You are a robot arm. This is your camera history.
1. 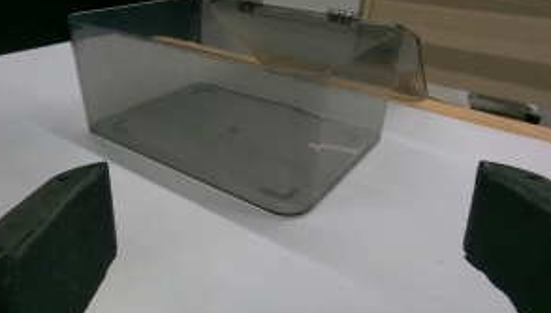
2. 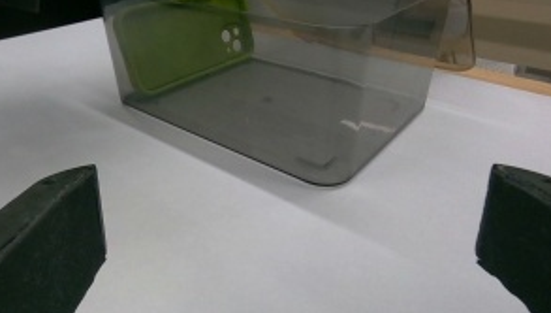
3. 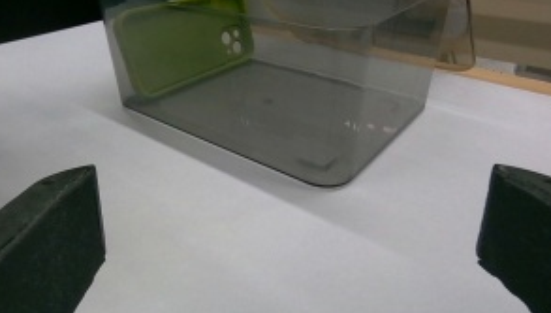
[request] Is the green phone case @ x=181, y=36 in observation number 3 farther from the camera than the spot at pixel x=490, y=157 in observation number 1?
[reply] no
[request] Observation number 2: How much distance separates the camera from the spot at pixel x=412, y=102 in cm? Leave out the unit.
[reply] 31.5
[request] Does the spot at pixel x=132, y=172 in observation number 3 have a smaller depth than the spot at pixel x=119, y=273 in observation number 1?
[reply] no
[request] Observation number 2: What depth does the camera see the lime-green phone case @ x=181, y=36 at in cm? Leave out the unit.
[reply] 27.0
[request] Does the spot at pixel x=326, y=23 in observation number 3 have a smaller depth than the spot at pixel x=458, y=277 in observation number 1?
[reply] no
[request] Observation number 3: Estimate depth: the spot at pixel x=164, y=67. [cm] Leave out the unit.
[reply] 29.6
